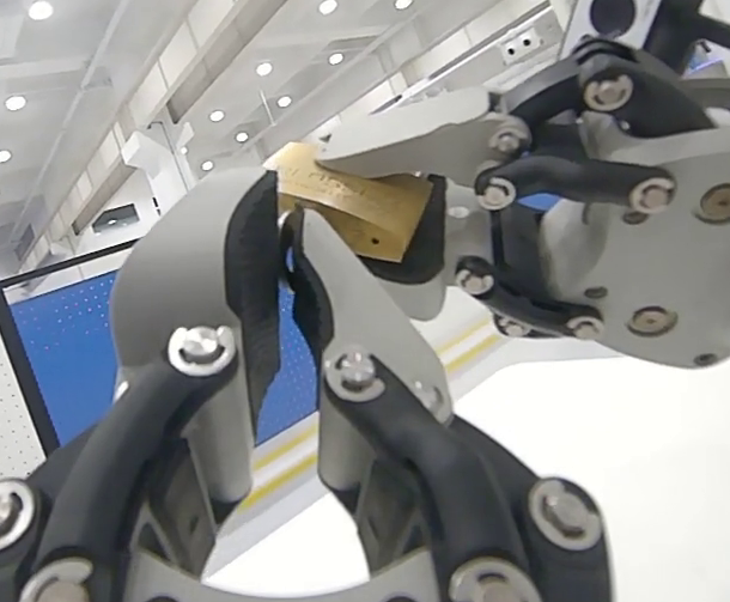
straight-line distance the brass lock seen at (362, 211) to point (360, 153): 0.015 m
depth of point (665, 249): 0.146 m
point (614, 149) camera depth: 0.134 m
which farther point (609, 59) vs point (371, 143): point (371, 143)
